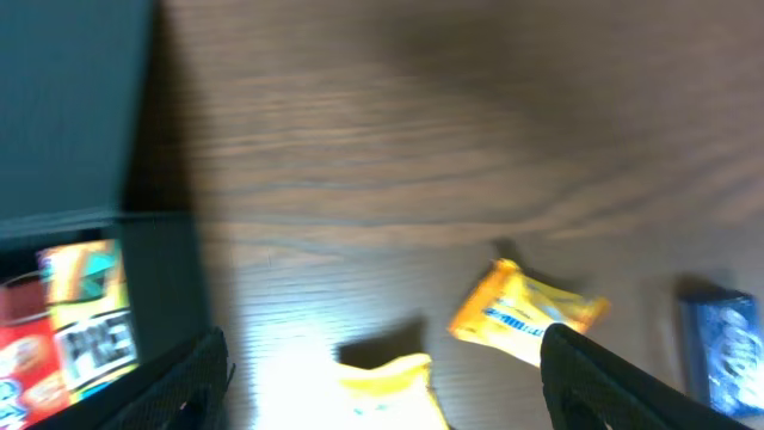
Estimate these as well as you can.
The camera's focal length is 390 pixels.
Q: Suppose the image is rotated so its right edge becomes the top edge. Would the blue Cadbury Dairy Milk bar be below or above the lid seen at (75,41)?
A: above
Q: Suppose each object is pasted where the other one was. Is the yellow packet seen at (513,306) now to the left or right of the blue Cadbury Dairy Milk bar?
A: right
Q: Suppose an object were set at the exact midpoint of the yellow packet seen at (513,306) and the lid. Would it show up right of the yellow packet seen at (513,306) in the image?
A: no
